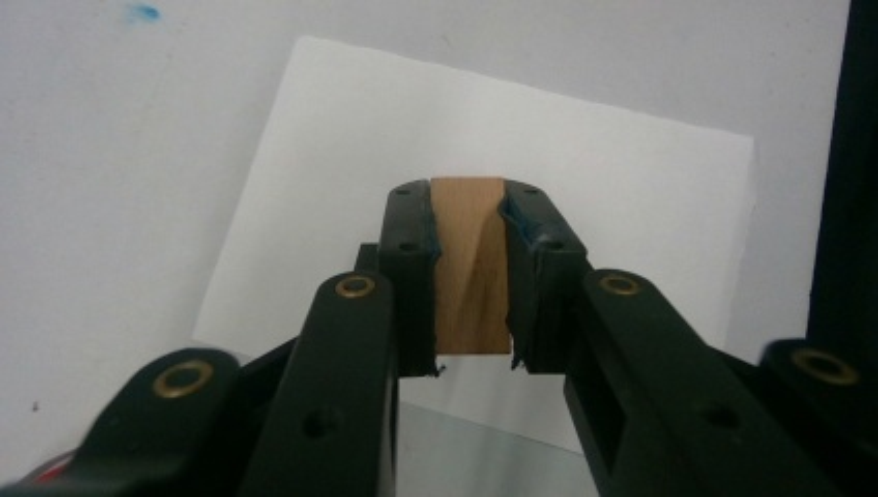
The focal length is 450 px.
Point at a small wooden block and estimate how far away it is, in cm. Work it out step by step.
Location: (471, 266)
Opposite edges: (467, 178), (472, 352)
Span in the image = √((472 − 467)² + (352 − 178)²) = 174 px
Physical span ≈ 3.9 cm
Distance = focal length × physical span ÷ span in the image = 450 × 3.9 ÷ 174 = 10.1 cm
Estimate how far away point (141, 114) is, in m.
0.15
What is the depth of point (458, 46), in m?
0.14
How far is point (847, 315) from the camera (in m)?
0.13
